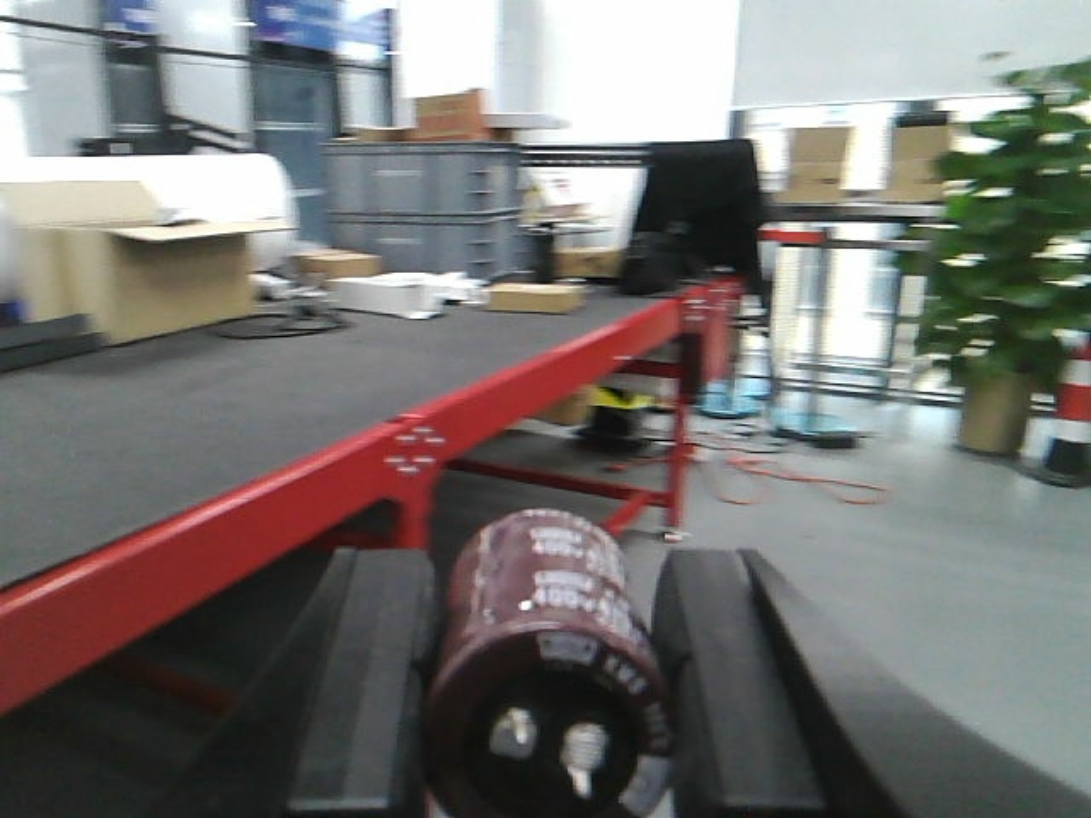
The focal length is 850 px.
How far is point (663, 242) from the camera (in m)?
2.467
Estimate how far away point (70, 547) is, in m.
0.854
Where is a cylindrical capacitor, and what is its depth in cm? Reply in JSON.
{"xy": [546, 621], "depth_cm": 10.3}
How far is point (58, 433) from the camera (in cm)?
126.9
